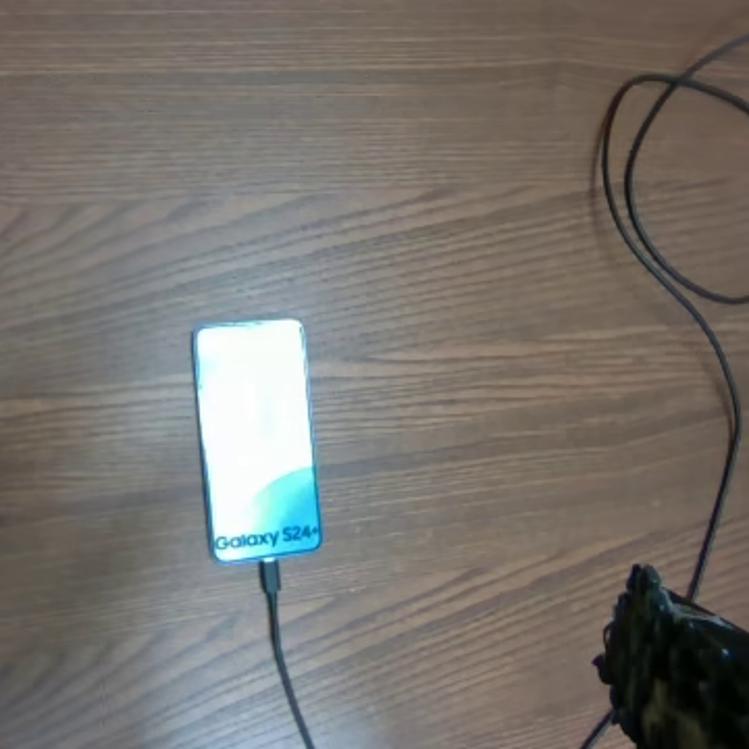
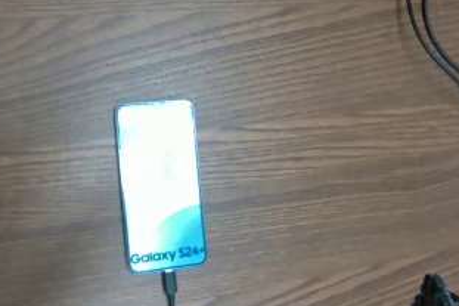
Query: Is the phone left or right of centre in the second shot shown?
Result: left
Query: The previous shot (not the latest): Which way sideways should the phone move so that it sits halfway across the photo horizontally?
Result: right
